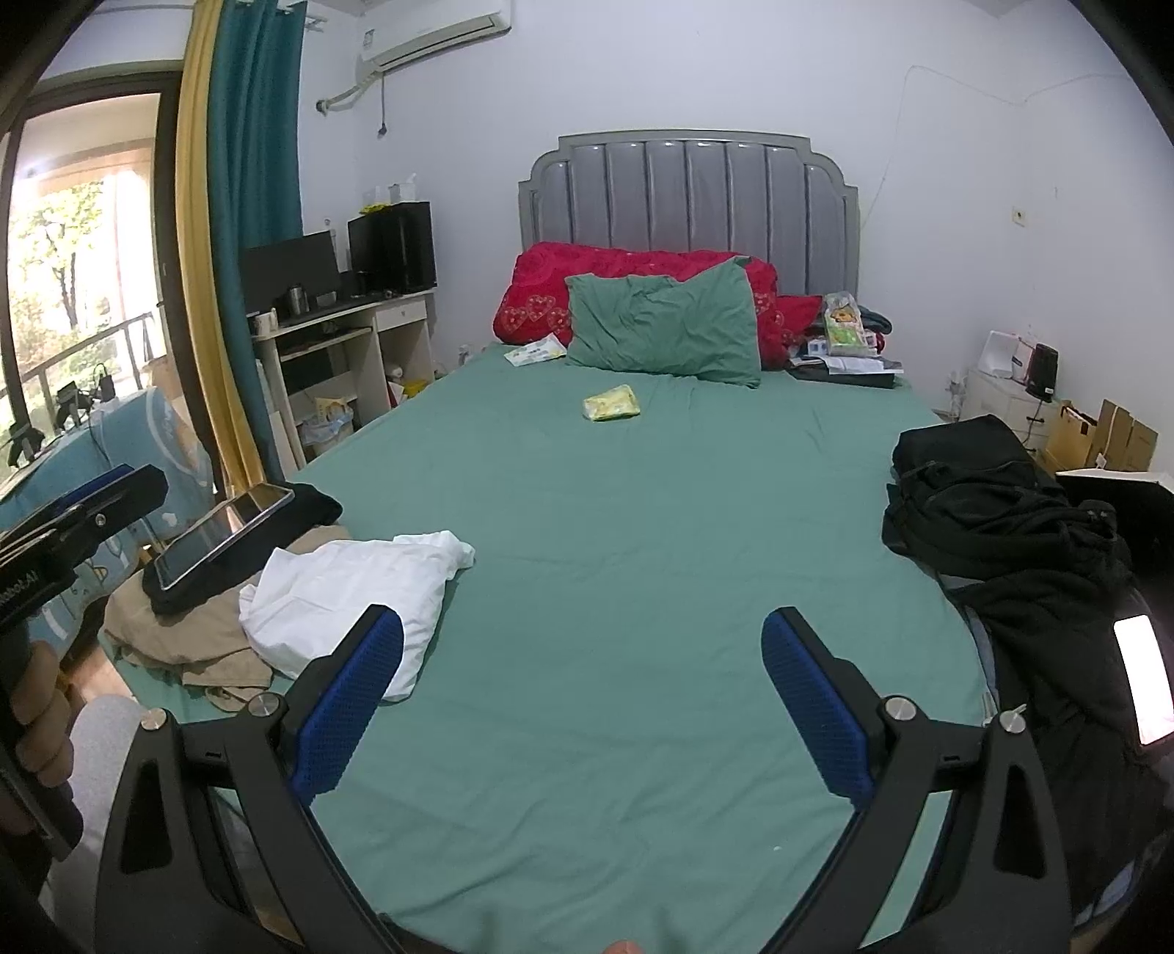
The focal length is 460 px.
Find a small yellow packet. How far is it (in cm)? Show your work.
Pixel: (611, 402)
Edges: (582, 415), (636, 397)
Apparent size = √((636 - 582)² + (415 - 397)²) = 57 px
True size ≈ 12.3 cm
Distance from the camera = focal length × true size / apparent size = 460 × 12.3 / 57 = 99.3 cm
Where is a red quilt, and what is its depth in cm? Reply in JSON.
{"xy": [544, 294], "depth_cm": 151.0}
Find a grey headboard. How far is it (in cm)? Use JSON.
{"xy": [690, 199], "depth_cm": 154.1}
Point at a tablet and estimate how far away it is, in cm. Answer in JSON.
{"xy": [221, 536], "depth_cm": 48.2}
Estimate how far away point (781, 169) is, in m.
1.360
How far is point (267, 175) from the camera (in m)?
1.272
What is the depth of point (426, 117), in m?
1.584
